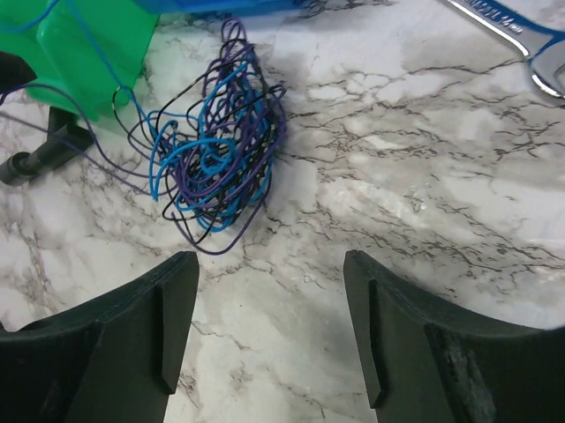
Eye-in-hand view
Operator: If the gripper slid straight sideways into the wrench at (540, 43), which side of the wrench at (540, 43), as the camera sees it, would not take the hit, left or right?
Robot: Right.
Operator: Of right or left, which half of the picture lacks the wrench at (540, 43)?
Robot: Left.
